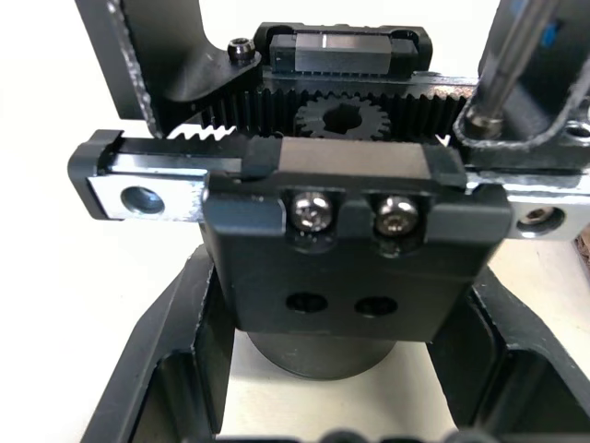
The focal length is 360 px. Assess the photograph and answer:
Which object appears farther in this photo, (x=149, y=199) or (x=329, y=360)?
(x=329, y=360)

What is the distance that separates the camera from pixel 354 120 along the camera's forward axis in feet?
0.213

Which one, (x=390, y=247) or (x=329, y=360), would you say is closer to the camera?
(x=390, y=247)

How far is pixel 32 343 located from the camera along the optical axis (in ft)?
0.305

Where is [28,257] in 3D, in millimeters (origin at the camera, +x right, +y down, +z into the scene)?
(-82, 12, 111)

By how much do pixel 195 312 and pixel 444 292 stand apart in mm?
41

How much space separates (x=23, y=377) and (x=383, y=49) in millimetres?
110

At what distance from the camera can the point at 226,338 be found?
73 millimetres

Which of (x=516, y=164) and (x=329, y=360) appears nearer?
(x=516, y=164)

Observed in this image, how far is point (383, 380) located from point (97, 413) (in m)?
0.063

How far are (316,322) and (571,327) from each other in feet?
0.259

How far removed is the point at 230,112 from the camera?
0.068 m

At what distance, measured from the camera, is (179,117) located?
2.44 inches

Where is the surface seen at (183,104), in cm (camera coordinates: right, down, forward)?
(-1.9, -2.0, 6.2)

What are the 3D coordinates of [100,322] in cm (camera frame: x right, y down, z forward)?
(-5.2, 2.7, 9.6)

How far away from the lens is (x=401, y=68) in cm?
6.9

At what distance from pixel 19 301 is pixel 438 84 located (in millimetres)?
120

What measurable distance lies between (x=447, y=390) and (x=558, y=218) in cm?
3.9

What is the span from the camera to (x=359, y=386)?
0.088 meters

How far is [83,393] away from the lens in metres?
0.085

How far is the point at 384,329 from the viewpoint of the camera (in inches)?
2.38
